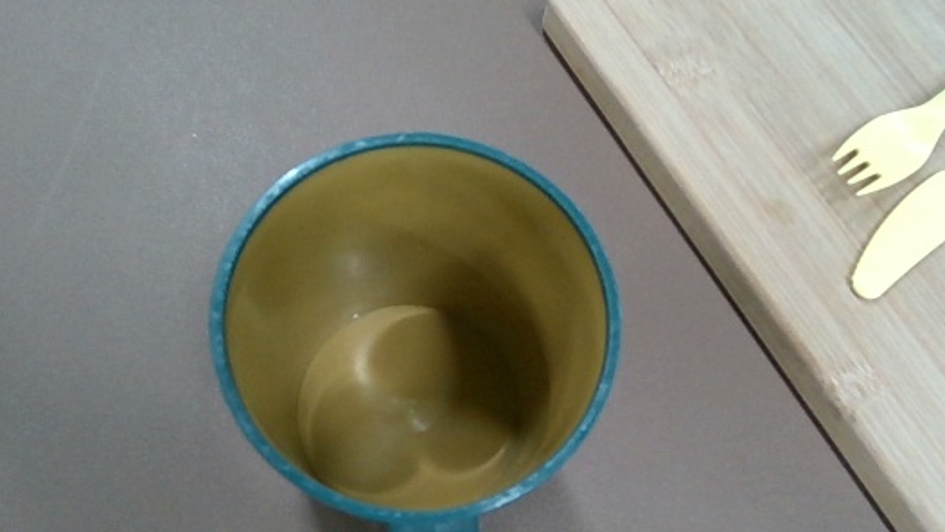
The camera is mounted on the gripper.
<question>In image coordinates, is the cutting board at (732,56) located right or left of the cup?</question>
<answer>right</answer>
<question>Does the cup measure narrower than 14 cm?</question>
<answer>yes</answer>
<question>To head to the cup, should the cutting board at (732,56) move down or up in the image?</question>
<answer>down</answer>
